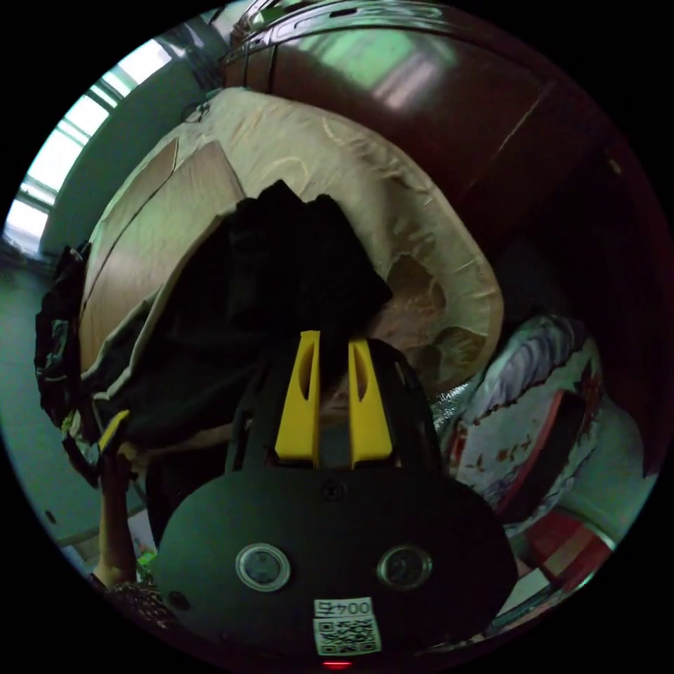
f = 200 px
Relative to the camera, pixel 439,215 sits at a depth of 6.6 inches.
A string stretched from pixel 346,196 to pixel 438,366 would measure 9.2 inches.
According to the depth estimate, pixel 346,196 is 7.3 inches from the camera.
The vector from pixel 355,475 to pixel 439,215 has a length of 9.2 inches.
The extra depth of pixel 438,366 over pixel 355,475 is 7.3 inches.
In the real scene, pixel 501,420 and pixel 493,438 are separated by 0.9 inches, point to point.
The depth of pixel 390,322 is 7.9 inches.
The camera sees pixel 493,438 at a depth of 6.6 inches.
